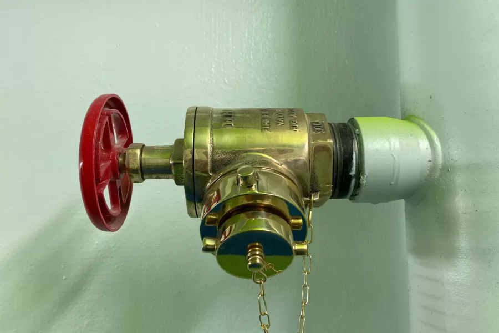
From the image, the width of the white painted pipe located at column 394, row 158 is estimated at 9 centimeters.
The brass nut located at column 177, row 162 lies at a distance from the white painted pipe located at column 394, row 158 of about 21 centimeters.
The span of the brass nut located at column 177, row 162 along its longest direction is 4 centimeters.
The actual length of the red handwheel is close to 13 centimeters.
